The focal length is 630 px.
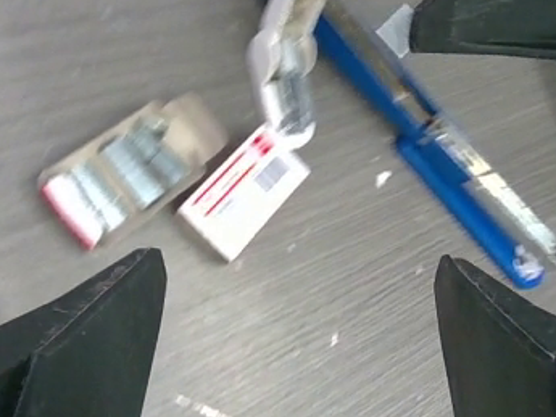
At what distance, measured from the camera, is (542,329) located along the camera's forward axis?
0.094m

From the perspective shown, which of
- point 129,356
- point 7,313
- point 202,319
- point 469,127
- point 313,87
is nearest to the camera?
point 129,356

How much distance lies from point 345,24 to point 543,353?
314mm

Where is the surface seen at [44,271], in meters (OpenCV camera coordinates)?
(-0.105, 0.028, 0.291)

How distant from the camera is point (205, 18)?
35.5 centimetres

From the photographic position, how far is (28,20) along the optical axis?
0.306m

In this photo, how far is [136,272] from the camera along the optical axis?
129 mm

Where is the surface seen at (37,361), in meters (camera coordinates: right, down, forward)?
(-0.031, 0.020, 0.085)

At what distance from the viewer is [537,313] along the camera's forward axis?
0.102 metres

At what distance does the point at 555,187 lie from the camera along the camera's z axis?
486 mm

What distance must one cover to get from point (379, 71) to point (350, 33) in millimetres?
29

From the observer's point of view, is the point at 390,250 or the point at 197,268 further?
the point at 390,250

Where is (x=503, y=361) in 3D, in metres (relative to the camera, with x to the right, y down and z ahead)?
(0.035, 0.024, 0.097)

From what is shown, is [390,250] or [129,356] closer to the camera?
[129,356]

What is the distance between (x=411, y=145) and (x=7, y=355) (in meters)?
0.344

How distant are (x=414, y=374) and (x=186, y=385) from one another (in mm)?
147

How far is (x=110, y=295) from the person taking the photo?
113mm

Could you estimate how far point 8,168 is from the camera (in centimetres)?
29.1

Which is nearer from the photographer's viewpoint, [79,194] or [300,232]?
[79,194]

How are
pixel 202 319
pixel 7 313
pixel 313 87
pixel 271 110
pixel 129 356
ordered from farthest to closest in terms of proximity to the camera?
pixel 313 87 > pixel 271 110 > pixel 202 319 > pixel 7 313 > pixel 129 356

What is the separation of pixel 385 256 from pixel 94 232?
17.9 centimetres

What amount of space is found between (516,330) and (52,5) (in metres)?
0.290

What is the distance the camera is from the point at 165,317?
315 mm
